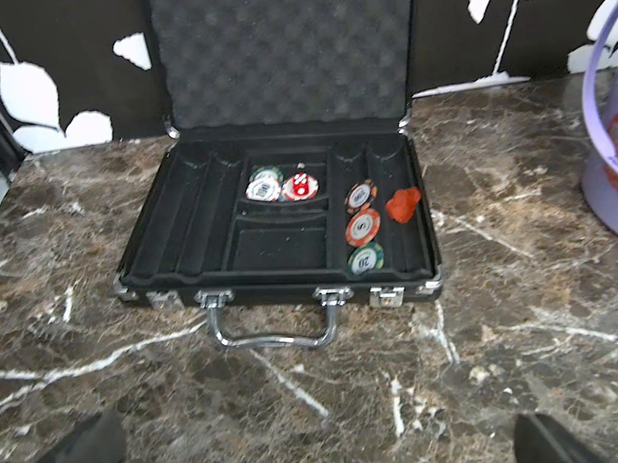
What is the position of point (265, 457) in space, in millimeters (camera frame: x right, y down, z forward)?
(-31, 152, 305)

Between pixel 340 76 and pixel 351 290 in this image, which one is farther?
pixel 340 76

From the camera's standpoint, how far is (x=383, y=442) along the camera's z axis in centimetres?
30.4

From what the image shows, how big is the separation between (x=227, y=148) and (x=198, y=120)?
51 mm

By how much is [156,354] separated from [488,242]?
32.8 centimetres

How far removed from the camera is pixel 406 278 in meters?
0.348

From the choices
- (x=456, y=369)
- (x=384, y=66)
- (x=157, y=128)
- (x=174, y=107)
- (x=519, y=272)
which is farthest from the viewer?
(x=157, y=128)

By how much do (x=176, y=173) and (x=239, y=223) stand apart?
0.371ft

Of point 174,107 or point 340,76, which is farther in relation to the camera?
point 174,107

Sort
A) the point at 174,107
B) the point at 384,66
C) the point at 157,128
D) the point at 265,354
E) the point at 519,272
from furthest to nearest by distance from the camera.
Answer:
the point at 157,128, the point at 174,107, the point at 384,66, the point at 519,272, the point at 265,354

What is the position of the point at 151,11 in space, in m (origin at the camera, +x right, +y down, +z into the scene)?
(-0.170, -0.224, 0.429)

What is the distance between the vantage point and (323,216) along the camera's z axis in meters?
0.418

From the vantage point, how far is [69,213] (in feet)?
1.594

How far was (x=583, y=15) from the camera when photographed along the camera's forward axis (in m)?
0.556

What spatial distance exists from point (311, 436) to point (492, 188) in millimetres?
313

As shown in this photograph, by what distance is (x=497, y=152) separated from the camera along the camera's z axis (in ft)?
1.606

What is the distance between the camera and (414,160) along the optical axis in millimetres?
449

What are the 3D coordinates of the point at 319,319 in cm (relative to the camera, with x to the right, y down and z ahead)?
(1.0, 7.2, 37.1)

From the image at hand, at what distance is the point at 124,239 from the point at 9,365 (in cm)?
14.5

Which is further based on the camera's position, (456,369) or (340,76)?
(340,76)

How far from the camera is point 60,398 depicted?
0.347 metres

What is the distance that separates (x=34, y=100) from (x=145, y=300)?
0.362 metres

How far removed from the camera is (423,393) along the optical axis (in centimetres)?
32.2
